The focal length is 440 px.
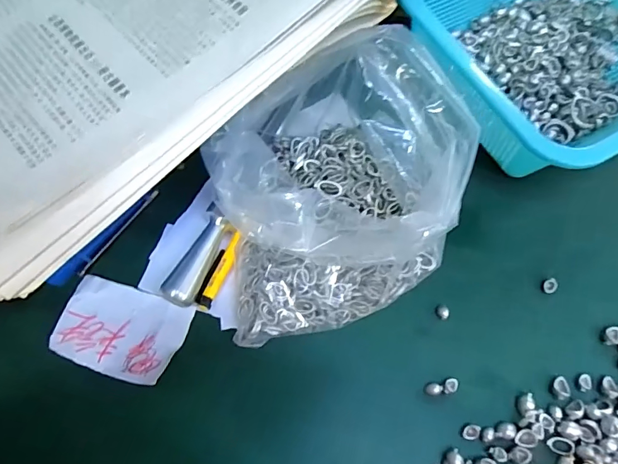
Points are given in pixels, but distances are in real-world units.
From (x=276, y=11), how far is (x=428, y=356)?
224mm

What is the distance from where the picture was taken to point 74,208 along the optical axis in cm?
19.9

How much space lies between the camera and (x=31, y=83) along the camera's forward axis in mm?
217

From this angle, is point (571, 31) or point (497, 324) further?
point (571, 31)

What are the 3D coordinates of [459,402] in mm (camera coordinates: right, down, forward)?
(94, 106, 278)

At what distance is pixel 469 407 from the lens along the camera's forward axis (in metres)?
0.277

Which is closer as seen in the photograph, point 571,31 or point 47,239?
point 47,239

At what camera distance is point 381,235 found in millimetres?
288

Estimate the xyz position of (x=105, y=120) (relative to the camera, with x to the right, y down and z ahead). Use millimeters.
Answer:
(-97, -53, 212)

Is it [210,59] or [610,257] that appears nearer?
[210,59]

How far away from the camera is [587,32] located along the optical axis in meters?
0.390

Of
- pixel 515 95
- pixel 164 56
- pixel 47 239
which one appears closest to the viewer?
pixel 47 239

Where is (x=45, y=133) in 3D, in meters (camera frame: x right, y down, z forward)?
(-0.124, -0.046, 0.209)

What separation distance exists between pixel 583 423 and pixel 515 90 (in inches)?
9.66

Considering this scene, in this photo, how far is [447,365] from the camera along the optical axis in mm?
286

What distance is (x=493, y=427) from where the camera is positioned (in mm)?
272

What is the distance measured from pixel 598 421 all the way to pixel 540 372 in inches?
1.57

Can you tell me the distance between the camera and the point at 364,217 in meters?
0.283

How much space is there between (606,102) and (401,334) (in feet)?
0.858

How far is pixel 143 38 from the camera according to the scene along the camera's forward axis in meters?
0.230

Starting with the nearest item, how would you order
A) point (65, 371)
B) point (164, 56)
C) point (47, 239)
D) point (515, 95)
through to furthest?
point (47, 239) < point (164, 56) < point (65, 371) < point (515, 95)

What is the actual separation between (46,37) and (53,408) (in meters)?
0.206

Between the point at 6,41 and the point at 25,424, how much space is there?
0.210 m
